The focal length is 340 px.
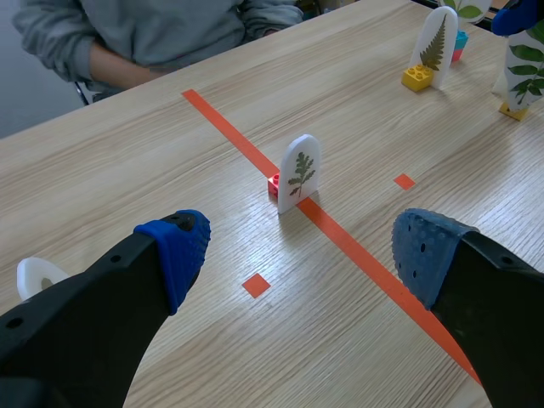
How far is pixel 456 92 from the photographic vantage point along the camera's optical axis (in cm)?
50.8

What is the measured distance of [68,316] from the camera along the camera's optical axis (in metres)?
0.066

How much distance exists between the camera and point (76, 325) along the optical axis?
69mm

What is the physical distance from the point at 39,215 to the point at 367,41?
0.586 metres

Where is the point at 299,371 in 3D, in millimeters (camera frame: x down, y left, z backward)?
(134, -20, -276)

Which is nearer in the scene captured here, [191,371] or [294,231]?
[191,371]

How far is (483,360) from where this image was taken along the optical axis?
3.46 inches

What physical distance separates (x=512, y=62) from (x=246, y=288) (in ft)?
1.427

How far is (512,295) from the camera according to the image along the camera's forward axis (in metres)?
0.076

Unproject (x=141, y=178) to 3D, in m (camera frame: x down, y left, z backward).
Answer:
(-0.040, 0.164, -0.409)

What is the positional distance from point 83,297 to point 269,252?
27.8 centimetres

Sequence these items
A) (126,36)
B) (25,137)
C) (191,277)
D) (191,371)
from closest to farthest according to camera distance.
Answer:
1. (191,277)
2. (191,371)
3. (25,137)
4. (126,36)

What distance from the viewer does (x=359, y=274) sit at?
0.329 m

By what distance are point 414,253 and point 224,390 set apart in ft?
0.731

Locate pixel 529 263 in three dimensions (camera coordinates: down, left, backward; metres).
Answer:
(0.052, -0.257, -0.333)

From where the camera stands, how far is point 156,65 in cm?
69.4

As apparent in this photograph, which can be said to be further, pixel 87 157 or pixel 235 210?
pixel 87 157

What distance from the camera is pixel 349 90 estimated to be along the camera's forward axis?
1.686 ft

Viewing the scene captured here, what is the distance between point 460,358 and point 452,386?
2.5 centimetres

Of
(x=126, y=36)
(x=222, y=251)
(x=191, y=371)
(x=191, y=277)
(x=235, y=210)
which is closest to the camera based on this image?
(x=191, y=277)

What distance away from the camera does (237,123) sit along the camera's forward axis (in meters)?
0.470

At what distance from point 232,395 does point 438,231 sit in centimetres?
23.5

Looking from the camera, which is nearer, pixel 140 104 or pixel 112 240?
pixel 112 240
